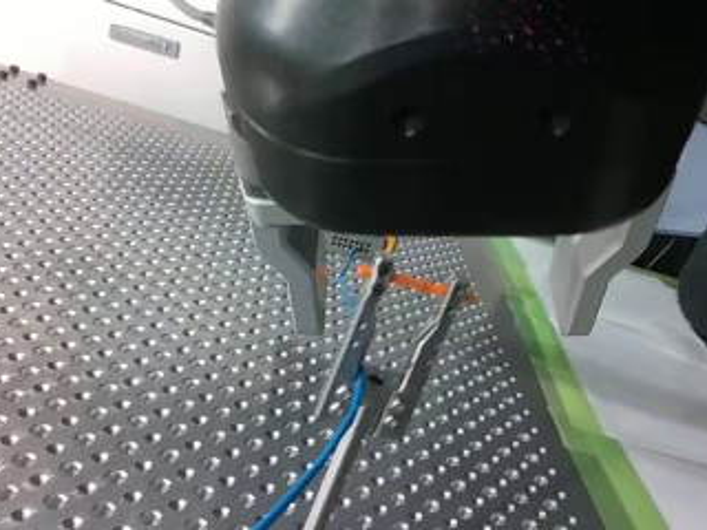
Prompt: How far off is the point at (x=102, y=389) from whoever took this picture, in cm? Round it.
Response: roughly 37 cm

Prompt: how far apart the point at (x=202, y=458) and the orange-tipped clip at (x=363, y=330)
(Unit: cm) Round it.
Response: roughly 17 cm

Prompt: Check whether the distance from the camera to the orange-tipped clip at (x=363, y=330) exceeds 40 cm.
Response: no

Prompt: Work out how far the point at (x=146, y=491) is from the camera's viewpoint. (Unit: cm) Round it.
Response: roughly 31 cm

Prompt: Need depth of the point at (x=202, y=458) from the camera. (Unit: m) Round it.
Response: roughly 0.34 m

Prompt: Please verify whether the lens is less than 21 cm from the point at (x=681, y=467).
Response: no

